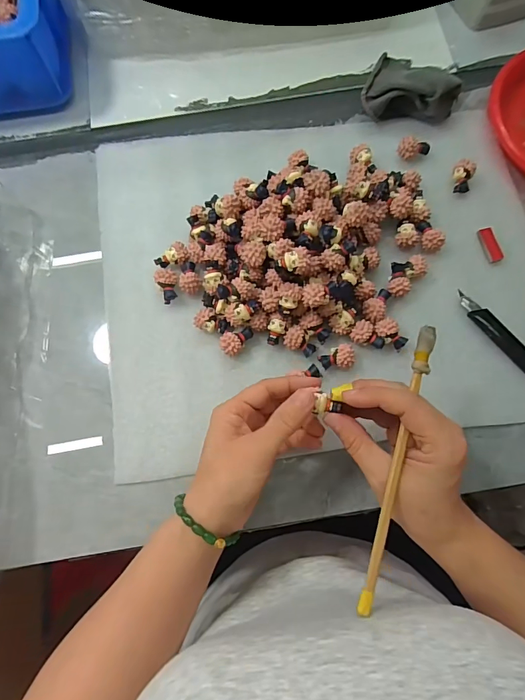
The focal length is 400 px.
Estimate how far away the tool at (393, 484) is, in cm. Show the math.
Edges: (430, 325), (362, 617)
Actual size across the line of sight ≈ 18.9 cm
Apparent size = √((430 - 362)² + (617 - 325)²) = 300 px
Depth = focal length · actual size / apparent size = 400 · 18.9 / 300 = 25.2 cm
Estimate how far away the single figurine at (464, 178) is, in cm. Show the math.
Edges: (467, 159), (456, 193)
Actual size across the line of sight ≈ 3.4 cm
Apparent size = √((467 - 456)² + (193 - 159)²) = 36 px
Depth = focal length · actual size / apparent size = 400 · 3.4 / 36 = 37.8 cm
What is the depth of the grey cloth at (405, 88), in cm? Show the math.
Edges: (361, 91), (461, 91)
Actual size across the line of sight ≈ 9.8 cm
Apparent size = 461 - 361 = 100 px
Depth = focal length · actual size / apparent size = 400 · 9.8 / 100 = 39.2 cm
